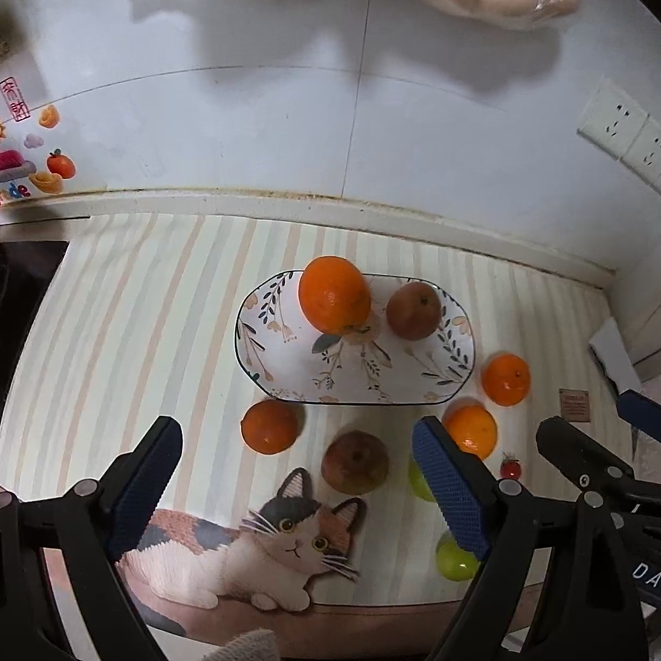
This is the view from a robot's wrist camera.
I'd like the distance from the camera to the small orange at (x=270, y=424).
I'd say 29.2 centimeters.

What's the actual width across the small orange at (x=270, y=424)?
Just about 5.4 centimeters.

